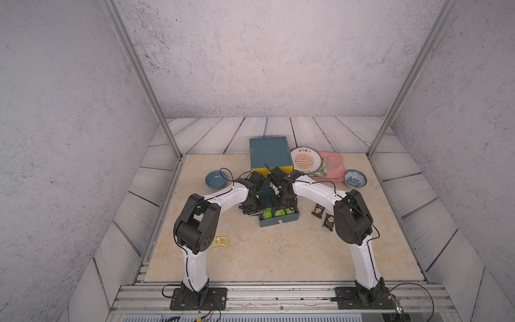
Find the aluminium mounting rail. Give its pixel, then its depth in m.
(243, 298), 0.761 m
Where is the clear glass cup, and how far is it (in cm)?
(334, 160), 114.5 cm
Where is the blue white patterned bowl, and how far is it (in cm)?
(351, 177), 110.0 cm
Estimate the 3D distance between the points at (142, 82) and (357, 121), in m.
1.078
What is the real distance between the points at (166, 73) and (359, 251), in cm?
101.8
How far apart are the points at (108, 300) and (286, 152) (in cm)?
88.0
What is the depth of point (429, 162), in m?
0.836
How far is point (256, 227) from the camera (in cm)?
93.7
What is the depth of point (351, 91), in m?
0.975
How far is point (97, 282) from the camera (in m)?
0.672
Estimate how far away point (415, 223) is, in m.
0.918
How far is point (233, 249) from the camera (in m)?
0.877
